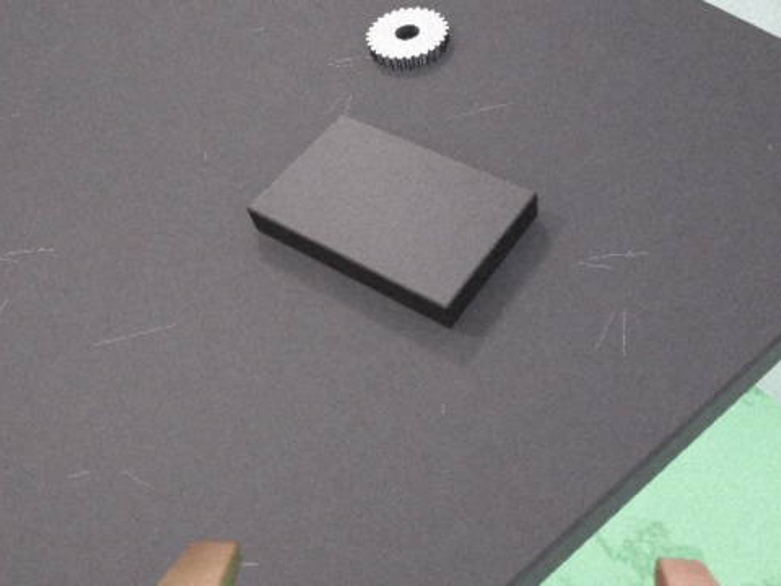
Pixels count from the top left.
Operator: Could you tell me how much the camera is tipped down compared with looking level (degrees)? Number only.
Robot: 53
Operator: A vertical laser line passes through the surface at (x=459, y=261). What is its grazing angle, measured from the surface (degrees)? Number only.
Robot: 90
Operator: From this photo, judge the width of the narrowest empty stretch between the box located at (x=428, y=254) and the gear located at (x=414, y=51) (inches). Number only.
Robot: 2.1
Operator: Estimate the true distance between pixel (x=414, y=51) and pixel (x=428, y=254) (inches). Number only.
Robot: 5.8
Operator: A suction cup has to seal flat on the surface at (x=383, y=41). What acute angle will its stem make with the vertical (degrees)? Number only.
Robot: 1
